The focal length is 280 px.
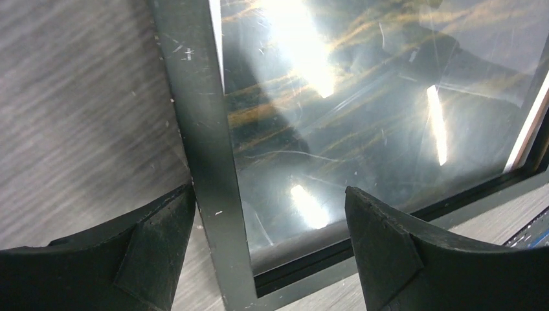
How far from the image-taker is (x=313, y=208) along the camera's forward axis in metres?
0.193

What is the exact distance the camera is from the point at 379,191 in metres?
0.212

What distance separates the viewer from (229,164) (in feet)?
0.459

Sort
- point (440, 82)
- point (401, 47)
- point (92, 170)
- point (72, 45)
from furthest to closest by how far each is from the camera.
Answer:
point (440, 82), point (401, 47), point (92, 170), point (72, 45)

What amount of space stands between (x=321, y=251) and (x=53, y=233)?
0.167 m

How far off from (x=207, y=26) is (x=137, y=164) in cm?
7.1

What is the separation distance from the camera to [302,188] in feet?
0.592

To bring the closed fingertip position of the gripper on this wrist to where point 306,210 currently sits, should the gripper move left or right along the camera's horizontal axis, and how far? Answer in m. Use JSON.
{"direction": "right", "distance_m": 0.024}

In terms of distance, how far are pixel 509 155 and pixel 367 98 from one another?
0.648ft

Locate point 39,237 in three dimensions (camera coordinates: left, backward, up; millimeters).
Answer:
(110, -130, -38)

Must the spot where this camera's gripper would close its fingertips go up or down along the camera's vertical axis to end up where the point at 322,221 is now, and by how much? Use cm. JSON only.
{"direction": "down", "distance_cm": 2.9}

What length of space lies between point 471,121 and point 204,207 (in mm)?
216

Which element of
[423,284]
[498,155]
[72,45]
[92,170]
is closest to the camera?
[423,284]

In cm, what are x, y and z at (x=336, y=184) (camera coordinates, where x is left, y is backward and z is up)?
(-4.3, -19.2, -1.9)

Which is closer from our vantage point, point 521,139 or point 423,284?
point 423,284

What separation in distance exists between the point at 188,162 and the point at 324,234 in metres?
0.123

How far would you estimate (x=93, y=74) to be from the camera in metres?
0.111

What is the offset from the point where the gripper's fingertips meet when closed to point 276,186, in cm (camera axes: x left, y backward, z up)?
(-0.4, -2.2, 0.0)

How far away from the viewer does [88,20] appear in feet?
0.338

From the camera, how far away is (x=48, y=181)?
0.397 feet

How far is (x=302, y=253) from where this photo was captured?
0.682ft

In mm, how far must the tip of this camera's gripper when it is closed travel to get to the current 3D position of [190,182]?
42

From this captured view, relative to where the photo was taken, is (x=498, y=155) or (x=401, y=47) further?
(x=498, y=155)

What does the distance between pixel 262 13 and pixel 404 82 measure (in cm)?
10.4

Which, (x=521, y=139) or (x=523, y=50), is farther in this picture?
(x=521, y=139)

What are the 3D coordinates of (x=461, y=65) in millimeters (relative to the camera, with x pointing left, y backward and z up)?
(-129, -191, 64)

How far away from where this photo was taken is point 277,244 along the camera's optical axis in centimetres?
19.3
